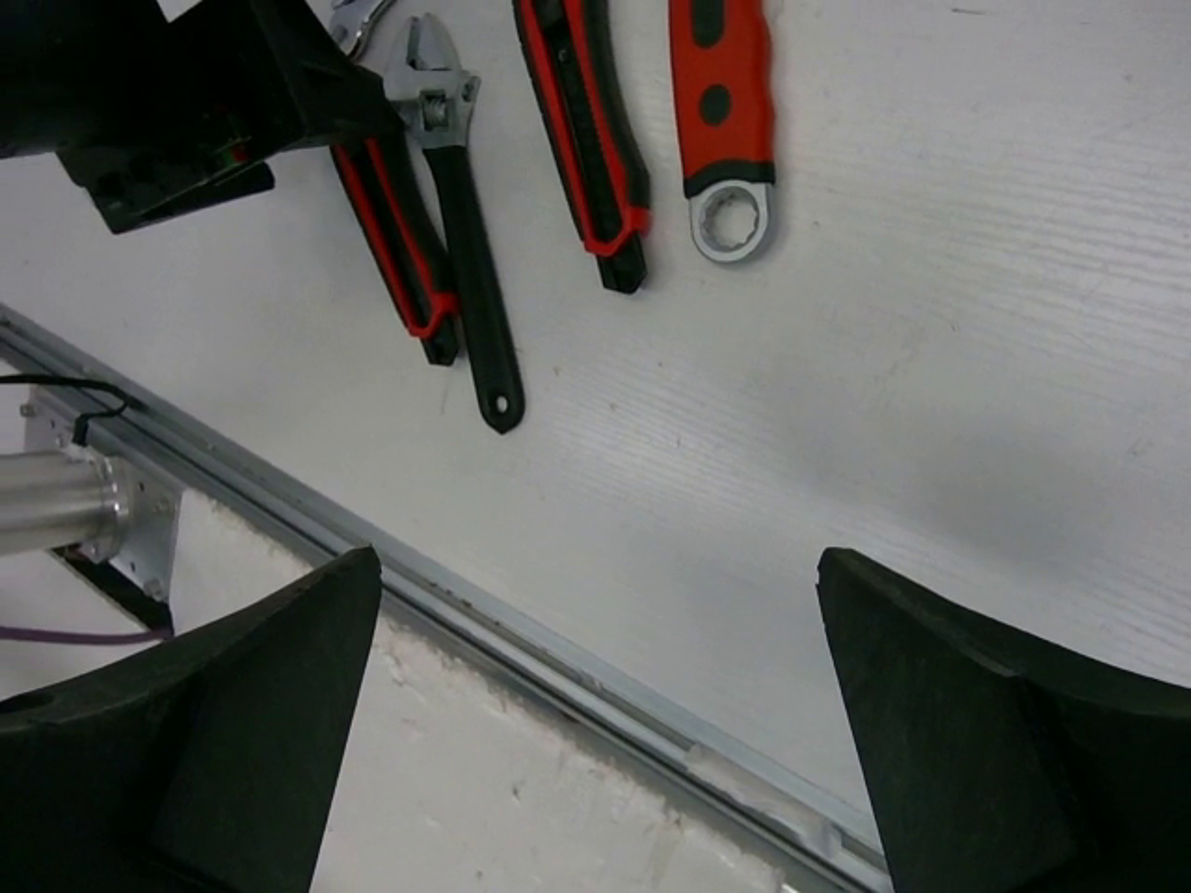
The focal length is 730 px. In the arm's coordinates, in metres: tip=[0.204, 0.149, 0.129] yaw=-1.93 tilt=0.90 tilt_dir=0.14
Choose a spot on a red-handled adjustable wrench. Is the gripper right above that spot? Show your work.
Red-handled adjustable wrench: pixel (721, 51)
Spot straight below the gripper: (794, 485)
Gap right in the picture ~ -0.023 m
Gap up in the picture ~ 0.154 m
Picture right, in the arm's axes = (cos(yaw), sin(yaw)) = (cos(-1.93), sin(-1.93)) = (-0.352, -0.936)
Picture up, in the arm's axes = (-sin(yaw), cos(yaw)) = (0.936, -0.352)
Move = gap right * picture right + gap up * picture up = -0.023 * (-0.352, -0.936) + 0.154 * (0.936, -0.352) = (0.152, -0.033) m
Target = tip + move = (0.204, 0.149) + (0.152, -0.033) = (0.356, 0.116) m
Length of the move = sqrt(0.152**2 + (-0.033)**2) = 0.156 m
Lined up (within 0.02 m)? 0.156 >= 0.02, so no
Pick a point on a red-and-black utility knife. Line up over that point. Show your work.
Red-and-black utility knife: pixel (564, 32)
Spot straight below the gripper: (794, 485)
Gap right in the picture ~ -0.088 m
Gap up in the picture ~ 0.176 m
Picture right, in the arm's axes = (cos(yaw), sin(yaw)) = (cos(-1.93), sin(-1.93)) = (-0.352, -0.936)
Picture up, in the arm's axes = (-sin(yaw), cos(yaw)) = (0.936, -0.352)
Move = gap right * picture right + gap up * picture up = -0.088 * (-0.352, -0.936) + 0.176 * (0.936, -0.352) = (0.196, 0.020) m
Target = tip + move = (0.204, 0.149) + (0.196, 0.020) = (0.400, 0.169) m
Length of the move = sqrt(0.196**2 + 0.020**2) = 0.197 m
Lined up before the move (within 0.02 m)? 0.197 >= 0.02, so no
